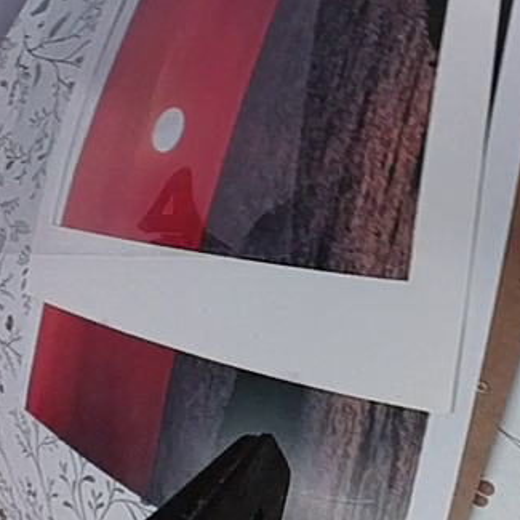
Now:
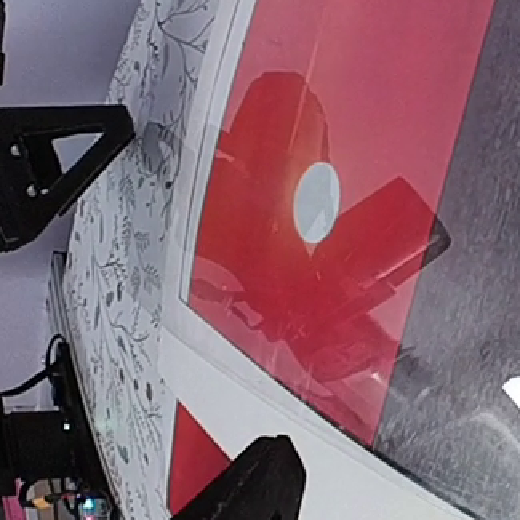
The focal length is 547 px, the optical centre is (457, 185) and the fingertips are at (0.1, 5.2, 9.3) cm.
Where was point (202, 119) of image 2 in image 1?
[81, 102]
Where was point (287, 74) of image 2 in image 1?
[151, 65]
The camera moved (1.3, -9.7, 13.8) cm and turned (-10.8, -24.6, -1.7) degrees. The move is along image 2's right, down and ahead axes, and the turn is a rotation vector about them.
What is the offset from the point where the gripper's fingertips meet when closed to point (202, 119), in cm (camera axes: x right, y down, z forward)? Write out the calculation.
In image 1: (81, 102)
Lens distortion: too large to triangulate
Estimated depth ≈ 24.4 cm
Right of the camera ≈ -12.4 cm
Down from the camera ≈ -3.2 cm
From the fingertips = (right, down, depth) - fingertips = (-12.4, -3.2, 24.4) - (0.1, 5.2, 9.3) = (-12.5, -8.4, 15.1) cm
Between the fingers? no
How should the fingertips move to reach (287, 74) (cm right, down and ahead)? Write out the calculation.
In image 1: (151, 65)
Lens distortion: too large to triangulate
Estimated depth ≈ 19.6 cm
Right of the camera ≈ -6.4 cm
Down from the camera ≈ -4.2 cm
From the fingertips = (right, down, depth) - fingertips = (-6.4, -4.2, 19.6) - (0.1, 5.2, 9.3) = (-6.5, -9.4, 10.3) cm
Between the fingers? no
